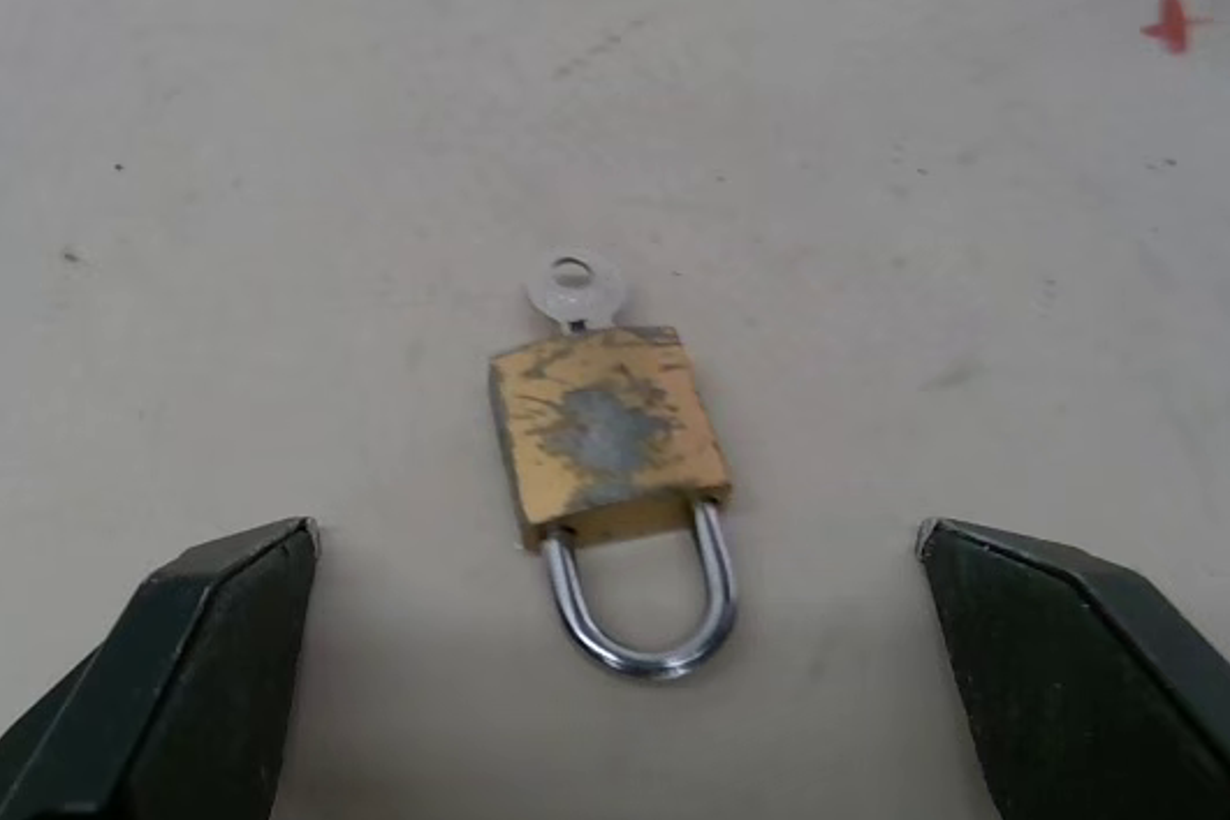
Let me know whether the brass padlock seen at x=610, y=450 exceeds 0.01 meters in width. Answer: yes
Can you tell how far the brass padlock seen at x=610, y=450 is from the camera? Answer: Maybe 10.2 centimeters.
